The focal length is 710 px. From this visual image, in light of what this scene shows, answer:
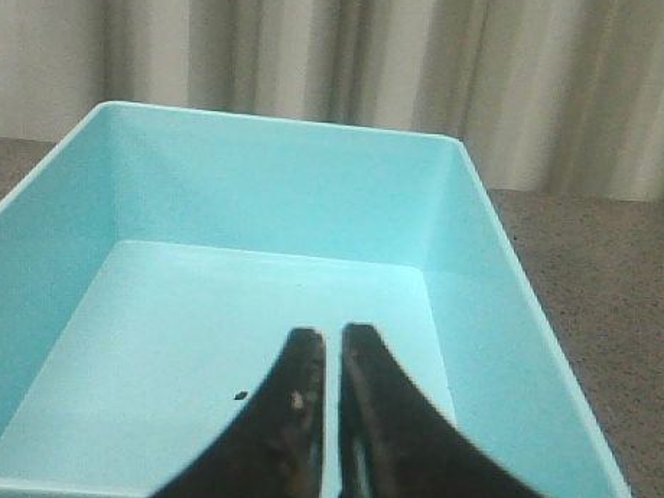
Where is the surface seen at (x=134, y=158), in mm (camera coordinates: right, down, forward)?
(-131, -60, 470)

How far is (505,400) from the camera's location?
0.302 meters

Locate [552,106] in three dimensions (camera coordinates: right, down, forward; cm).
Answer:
(20.1, -13.1, 64.7)

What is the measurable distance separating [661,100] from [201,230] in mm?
438

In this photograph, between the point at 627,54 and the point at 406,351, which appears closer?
the point at 406,351

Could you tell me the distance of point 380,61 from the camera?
64.4 centimetres

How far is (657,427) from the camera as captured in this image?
0.398 m

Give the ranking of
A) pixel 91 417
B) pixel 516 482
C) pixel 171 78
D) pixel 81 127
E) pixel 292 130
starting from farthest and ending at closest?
pixel 171 78
pixel 292 130
pixel 81 127
pixel 91 417
pixel 516 482

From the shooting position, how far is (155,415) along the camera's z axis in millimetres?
353

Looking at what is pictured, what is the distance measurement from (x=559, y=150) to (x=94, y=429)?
1.668 ft

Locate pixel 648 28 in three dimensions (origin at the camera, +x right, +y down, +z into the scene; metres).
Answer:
(0.285, -0.199, 0.635)

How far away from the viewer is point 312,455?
0.249 feet

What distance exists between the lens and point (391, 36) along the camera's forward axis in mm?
627

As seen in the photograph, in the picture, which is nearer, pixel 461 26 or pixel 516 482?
pixel 516 482

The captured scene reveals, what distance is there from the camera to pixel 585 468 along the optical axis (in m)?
0.225

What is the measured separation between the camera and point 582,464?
0.226m

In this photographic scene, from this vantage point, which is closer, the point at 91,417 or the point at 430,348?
the point at 91,417

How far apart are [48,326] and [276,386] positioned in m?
0.321

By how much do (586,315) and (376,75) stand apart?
0.957ft

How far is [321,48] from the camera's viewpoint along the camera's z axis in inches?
24.45

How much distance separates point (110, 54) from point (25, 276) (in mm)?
347

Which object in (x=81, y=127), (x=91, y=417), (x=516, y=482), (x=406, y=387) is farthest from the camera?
(x=81, y=127)

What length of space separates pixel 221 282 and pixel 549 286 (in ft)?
0.774
